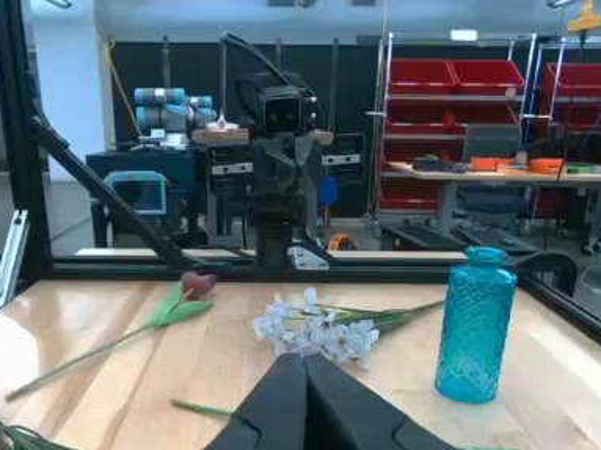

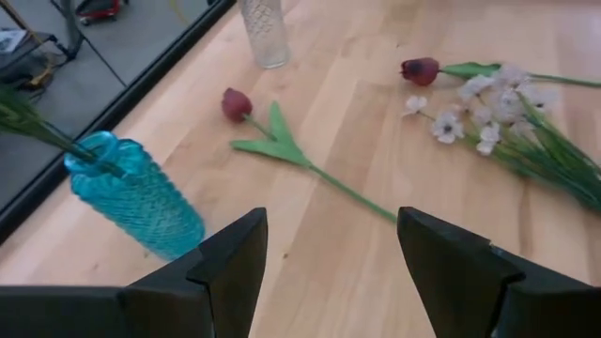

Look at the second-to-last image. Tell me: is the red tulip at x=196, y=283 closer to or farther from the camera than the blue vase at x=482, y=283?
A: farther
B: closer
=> A
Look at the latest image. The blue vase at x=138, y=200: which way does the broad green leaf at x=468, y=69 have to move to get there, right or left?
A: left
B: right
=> A
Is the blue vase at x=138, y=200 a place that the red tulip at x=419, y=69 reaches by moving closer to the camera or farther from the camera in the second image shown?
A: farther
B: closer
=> B
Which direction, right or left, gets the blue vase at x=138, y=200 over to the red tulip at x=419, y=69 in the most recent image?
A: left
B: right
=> B
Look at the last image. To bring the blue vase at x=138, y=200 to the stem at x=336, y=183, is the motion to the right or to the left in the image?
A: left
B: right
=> B
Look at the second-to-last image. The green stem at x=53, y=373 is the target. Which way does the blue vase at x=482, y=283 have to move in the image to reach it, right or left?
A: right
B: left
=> B
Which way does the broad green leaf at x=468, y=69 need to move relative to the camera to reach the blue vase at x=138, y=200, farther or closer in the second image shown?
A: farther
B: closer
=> B
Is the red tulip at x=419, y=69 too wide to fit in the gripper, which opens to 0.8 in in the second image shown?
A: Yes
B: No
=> A
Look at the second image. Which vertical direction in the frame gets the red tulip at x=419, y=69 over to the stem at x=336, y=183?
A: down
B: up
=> A
